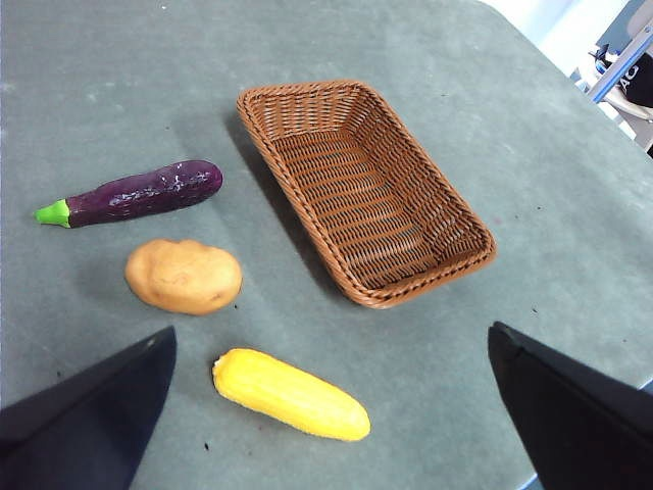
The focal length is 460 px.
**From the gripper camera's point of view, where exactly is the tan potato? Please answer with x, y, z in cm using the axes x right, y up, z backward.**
(-12.1, -2.5, -37.5)

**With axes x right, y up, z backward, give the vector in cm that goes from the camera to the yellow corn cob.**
(-3.4, -11.6, -36.5)

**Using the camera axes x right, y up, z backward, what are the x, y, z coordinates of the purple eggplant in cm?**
(-18.6, 4.9, -43.5)

